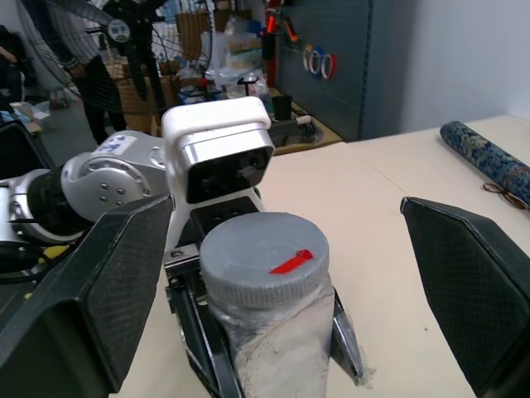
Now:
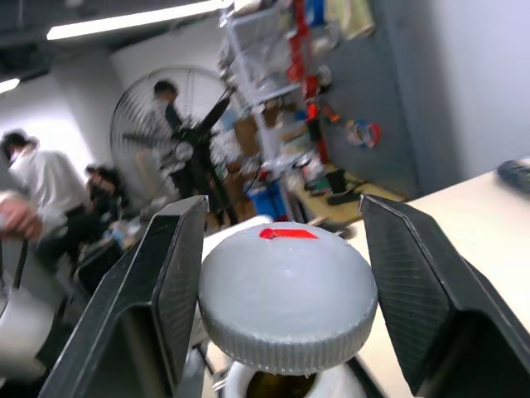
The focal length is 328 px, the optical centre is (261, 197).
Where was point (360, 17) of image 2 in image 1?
out of view
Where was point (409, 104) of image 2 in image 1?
[375, 42]
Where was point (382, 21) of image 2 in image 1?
out of view
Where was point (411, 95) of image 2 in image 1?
[380, 32]
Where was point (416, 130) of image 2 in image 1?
[373, 71]
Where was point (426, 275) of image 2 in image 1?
on the gripper
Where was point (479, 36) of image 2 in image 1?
out of view
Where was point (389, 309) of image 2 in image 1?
on the gripper
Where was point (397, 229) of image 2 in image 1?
on the gripper
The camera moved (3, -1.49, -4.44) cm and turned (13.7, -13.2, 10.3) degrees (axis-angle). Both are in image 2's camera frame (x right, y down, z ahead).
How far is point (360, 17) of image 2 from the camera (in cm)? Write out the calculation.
In image 1: out of view, so can't triangulate
Depth ~ 93.8 cm
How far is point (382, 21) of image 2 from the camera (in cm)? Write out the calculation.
In image 1: out of view, so can't triangulate
Depth ~ 88.0 cm
